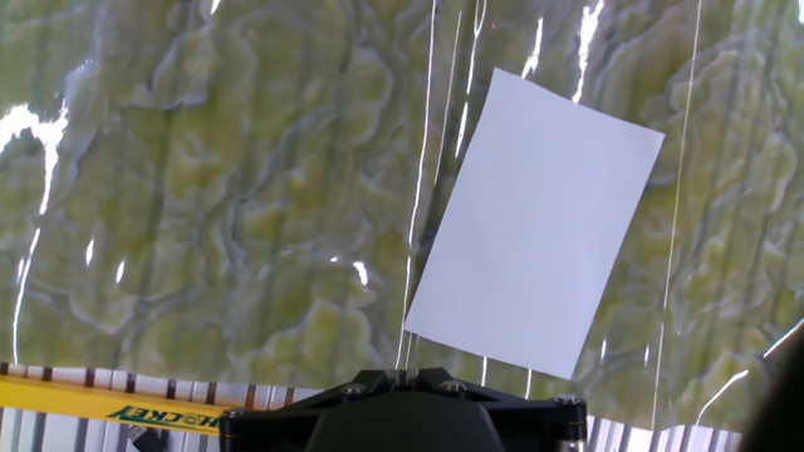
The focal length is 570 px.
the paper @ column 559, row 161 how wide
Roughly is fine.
21 centimeters
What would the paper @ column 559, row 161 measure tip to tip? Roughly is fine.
30 centimeters
